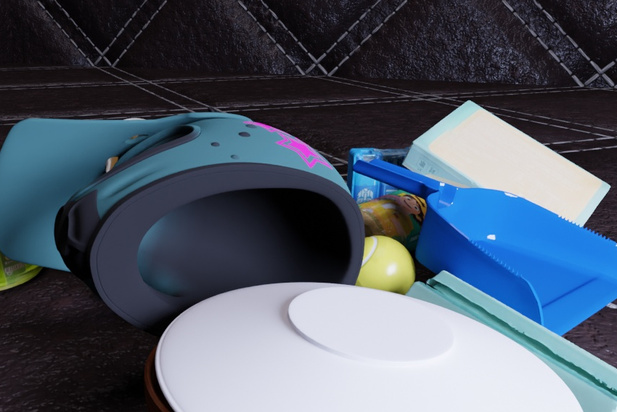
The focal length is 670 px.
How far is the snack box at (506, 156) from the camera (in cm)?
76.3
